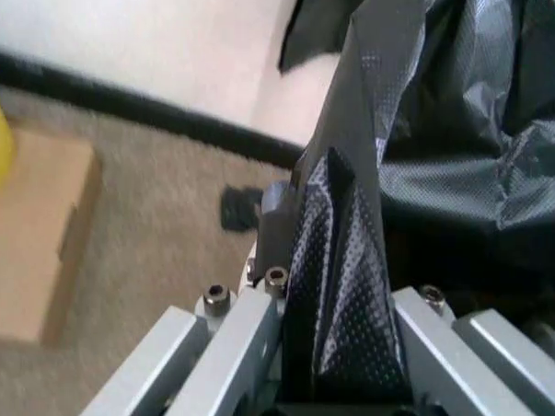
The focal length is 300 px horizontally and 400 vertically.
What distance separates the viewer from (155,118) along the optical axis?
467mm

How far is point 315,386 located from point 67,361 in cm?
37.5

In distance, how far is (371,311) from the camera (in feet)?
0.253

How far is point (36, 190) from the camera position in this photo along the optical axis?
1.112 feet

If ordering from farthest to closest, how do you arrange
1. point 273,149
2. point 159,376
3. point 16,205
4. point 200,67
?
point 273,149, point 200,67, point 16,205, point 159,376

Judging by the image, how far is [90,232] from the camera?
398 mm

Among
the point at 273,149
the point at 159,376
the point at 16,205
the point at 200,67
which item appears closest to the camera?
the point at 159,376

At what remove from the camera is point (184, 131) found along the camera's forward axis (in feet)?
1.598

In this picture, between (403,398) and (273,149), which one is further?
(273,149)

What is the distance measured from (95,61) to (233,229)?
261mm

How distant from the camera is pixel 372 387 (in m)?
0.076

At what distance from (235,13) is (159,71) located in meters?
0.131

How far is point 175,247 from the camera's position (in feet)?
1.426

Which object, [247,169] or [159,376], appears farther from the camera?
[247,169]

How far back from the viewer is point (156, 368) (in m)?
0.067

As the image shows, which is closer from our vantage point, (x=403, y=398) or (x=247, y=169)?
(x=403, y=398)

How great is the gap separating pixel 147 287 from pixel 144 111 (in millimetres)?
203

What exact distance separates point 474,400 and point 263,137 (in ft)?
1.528

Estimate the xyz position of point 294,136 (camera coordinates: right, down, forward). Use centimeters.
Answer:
(3.0, -9.1, 50.8)

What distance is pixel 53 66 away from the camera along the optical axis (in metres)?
0.405

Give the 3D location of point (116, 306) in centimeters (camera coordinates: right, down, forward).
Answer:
(-20.6, 9.4, 37.9)

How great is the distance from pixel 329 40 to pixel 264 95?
0.136 metres

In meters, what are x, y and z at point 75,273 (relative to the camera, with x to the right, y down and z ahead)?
(-0.252, 0.062, 0.370)
